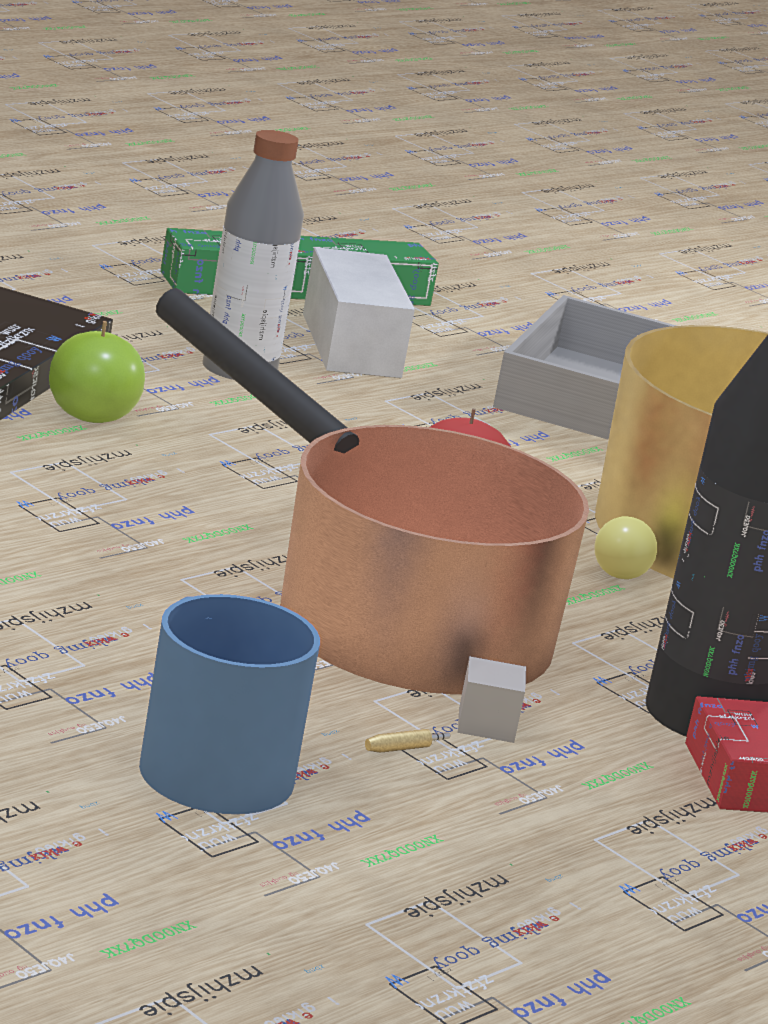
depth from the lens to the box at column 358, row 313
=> Roughly 2.02 m.
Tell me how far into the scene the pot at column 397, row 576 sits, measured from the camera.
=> Roughly 1.56 m.
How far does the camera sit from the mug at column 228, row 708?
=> Roughly 1.40 m.
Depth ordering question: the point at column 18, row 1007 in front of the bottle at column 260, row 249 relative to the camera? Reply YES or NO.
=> YES.
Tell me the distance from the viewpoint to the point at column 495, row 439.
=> Roughly 1.80 m.
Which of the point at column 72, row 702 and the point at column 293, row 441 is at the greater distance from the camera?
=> The point at column 293, row 441.
